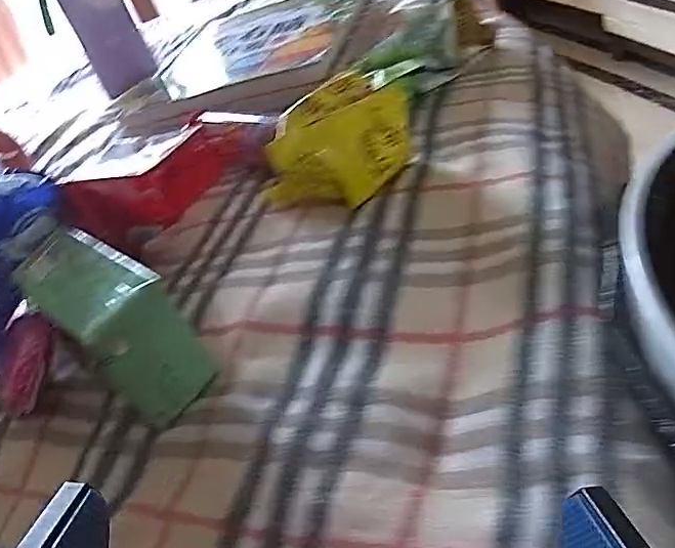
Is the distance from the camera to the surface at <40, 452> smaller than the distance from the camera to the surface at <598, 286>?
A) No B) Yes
A
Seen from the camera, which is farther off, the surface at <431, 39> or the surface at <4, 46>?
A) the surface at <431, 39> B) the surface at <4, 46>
B
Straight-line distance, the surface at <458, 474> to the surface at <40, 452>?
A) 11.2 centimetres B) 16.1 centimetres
B
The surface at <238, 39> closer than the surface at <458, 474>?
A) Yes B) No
B
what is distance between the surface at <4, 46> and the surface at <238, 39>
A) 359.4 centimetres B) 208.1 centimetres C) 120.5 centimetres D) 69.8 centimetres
A
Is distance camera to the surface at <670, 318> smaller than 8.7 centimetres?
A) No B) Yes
A
